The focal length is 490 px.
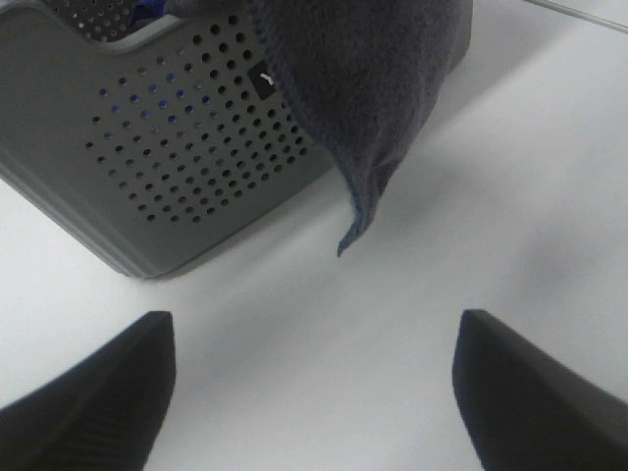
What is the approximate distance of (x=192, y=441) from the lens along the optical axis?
10.55 inches

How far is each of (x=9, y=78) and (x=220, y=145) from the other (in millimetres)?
110

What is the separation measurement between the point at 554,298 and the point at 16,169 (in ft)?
0.90

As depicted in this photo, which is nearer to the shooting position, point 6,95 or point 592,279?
point 6,95

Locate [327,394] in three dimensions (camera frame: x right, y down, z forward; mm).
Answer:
(7, 95, 264)

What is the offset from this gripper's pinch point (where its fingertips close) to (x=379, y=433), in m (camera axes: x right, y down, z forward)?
(0.032, 0.075, 0.125)

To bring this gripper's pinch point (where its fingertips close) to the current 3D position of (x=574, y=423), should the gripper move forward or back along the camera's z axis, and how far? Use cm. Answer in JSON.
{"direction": "back", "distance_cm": 4.8}

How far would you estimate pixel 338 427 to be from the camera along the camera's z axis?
252 millimetres

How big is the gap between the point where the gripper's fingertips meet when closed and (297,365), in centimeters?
16.7

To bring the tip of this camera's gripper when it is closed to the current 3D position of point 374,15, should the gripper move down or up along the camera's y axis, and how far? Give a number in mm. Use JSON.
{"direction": "up", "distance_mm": 79}

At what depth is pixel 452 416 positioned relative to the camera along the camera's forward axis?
9.51 inches

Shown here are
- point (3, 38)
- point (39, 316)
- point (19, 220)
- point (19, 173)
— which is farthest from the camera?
point (19, 220)

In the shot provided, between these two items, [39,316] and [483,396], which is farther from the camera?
[39,316]

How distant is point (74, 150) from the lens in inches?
9.04

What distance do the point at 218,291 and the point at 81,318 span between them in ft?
0.33

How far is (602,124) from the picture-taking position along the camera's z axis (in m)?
0.33

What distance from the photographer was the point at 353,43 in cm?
11.4

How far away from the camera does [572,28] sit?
40.0cm

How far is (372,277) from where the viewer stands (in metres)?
0.30

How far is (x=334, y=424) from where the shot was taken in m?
0.25

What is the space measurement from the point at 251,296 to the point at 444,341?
0.12m

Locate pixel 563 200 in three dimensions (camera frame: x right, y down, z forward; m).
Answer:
(0.153, -0.011, 0.303)

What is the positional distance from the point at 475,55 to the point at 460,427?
0.30m

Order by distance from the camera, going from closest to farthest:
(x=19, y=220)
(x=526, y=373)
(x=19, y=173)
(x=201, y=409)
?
(x=526, y=373) < (x=19, y=173) < (x=201, y=409) < (x=19, y=220)

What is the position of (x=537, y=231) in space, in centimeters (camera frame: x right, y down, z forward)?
(13.3, 0.7, 29.4)

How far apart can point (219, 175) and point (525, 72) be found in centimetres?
25.4

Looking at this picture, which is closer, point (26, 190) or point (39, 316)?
point (26, 190)
